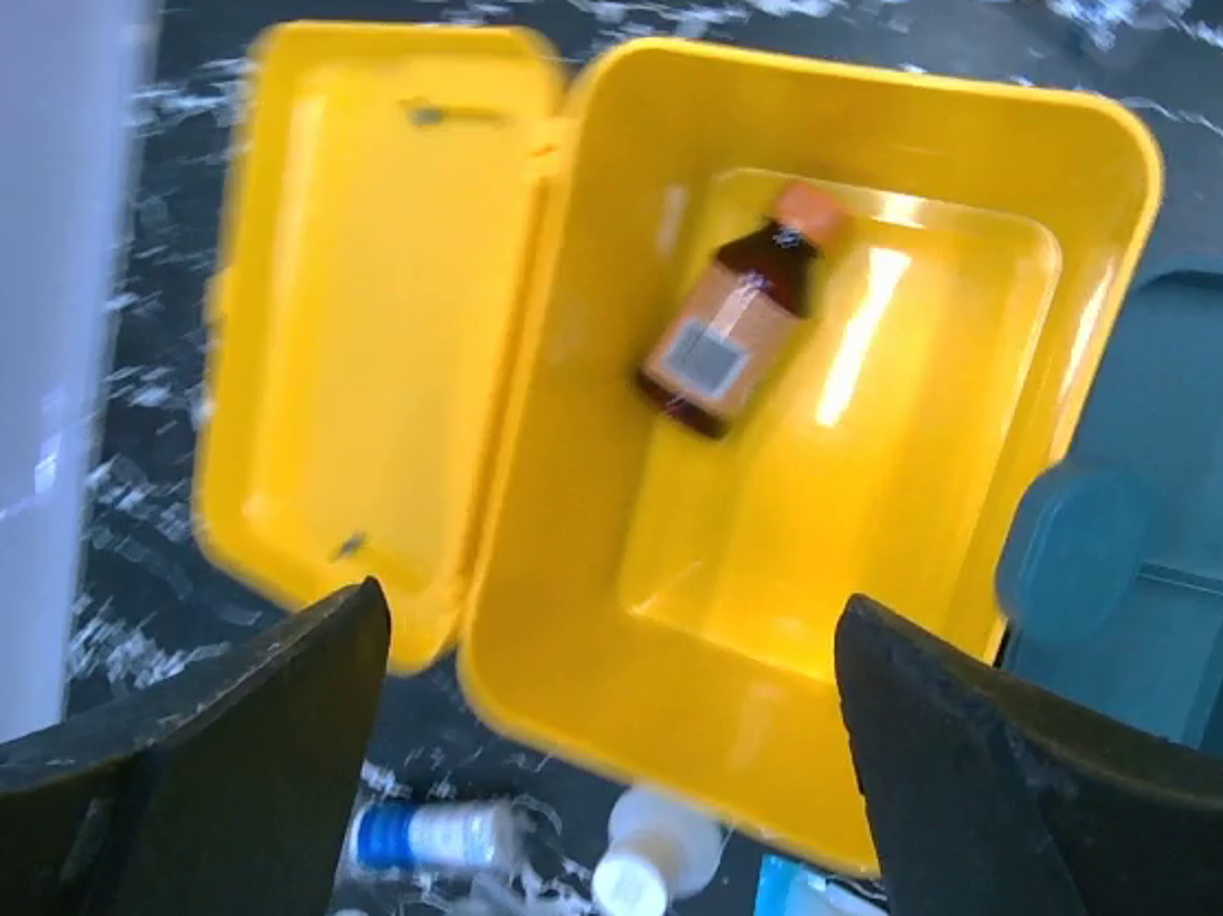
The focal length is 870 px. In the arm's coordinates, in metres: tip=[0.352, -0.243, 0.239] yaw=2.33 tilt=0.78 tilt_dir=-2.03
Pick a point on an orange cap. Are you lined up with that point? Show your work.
Orange cap: at (811, 209)
Spot straight below the gripper: (790, 470)
Offset right in the picture: about 0.009 m
Offset up in the picture: about 0.099 m
Picture right, in the arm's axes = (cos(yaw), sin(yaw)) = (cos(2.33), sin(2.33)) = (-0.688, 0.725)
Picture up, in the arm's axes = (-sin(yaw), cos(yaw)) = (-0.725, -0.688)
Move = offset right * picture right + offset up * picture up = 0.009 * (-0.688, 0.725) + 0.099 * (-0.725, -0.688) = (-0.078, -0.062) m
Target = tip + move = (0.352, -0.243) + (-0.078, -0.062) = (0.274, -0.305) m
Length of the move = sqrt((-0.078)^2 + (-0.062)^2) = 0.100 m
Lined up (within 0.02 m)? 0.100 >= 0.02, so no
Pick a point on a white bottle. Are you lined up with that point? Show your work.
White bottle: at (664, 844)
Spot straight below the gripper: (790, 470)
Offset right in the picture: about -0.030 m
Offset up in the picture: about -0.132 m
Picture right, in the arm's axes = (cos(yaw), sin(yaw)) = (cos(2.33), sin(2.33)) = (-0.688, 0.725)
Picture up, in the arm's axes = (-sin(yaw), cos(yaw)) = (-0.725, -0.688)
Move = offset right * picture right + offset up * picture up = -0.030 * (-0.688, 0.725) + (-0.132) * (-0.725, -0.688) = (0.116, 0.069) m
Target = tip + move = (0.352, -0.243) + (0.116, 0.069) = (0.468, -0.174) m
Length of the move = sqrt(0.116^2 + 0.069^2) = 0.135 m
Lined up (within 0.02 m)? 0.135 >= 0.02, so no
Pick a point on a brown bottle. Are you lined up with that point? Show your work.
Brown bottle: at (732, 328)
Spot straight below the gripper: (790, 470)
Offset right in the picture: about -0.017 m
Offset up in the picture: about 0.056 m
Picture right, in the arm's axes = (cos(yaw), sin(yaw)) = (cos(2.33), sin(2.33)) = (-0.688, 0.725)
Picture up, in the arm's axes = (-sin(yaw), cos(yaw)) = (-0.725, -0.688)
Move = offset right * picture right + offset up * picture up = -0.017 * (-0.688, 0.725) + 0.056 * (-0.725, -0.688) = (-0.029, -0.051) m
Target = tip + move = (0.352, -0.243) + (-0.029, -0.051) = (0.323, -0.294) m
Length of the move = sqrt((-0.029)^2 + (-0.051)^2) = 0.059 m
Lined up (within 0.02 m)? 0.059 >= 0.02, so no
